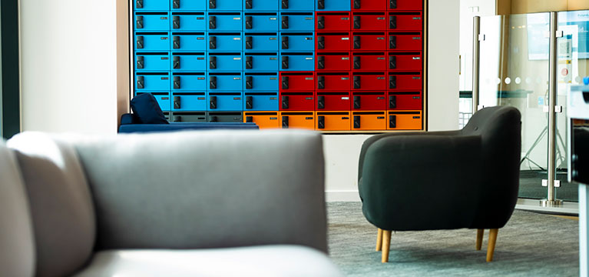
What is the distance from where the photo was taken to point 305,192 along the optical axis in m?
1.49

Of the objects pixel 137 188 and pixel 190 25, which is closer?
pixel 137 188

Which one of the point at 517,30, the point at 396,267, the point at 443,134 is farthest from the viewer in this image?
the point at 517,30

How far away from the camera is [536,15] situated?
531 centimetres

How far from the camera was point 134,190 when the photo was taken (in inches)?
58.2

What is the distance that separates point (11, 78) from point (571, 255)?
3614mm

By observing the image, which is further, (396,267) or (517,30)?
(517,30)

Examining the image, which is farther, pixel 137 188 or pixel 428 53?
pixel 428 53

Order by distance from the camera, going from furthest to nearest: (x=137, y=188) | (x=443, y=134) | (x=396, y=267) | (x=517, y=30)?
(x=517, y=30) > (x=443, y=134) > (x=396, y=267) > (x=137, y=188)

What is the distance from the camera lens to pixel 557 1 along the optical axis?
25.0 ft

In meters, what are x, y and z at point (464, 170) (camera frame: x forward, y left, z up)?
(2.94, -0.82, -0.15)

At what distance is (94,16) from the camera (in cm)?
403

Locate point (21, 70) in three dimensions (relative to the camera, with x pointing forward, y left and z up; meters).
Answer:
(4.04, 1.82, 0.45)

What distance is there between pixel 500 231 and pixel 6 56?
3.46 metres

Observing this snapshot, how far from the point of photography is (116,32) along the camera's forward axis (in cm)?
407

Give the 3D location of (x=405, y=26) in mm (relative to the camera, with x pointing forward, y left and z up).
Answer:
(5746, -1047, 1058)

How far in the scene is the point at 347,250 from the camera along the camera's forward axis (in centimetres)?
341

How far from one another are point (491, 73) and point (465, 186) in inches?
114

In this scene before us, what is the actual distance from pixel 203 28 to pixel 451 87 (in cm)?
241

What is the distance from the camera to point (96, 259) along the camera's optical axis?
138cm

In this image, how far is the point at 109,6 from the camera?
13.3 ft

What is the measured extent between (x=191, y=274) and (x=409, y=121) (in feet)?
15.6

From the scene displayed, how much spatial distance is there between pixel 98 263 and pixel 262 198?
0.40m
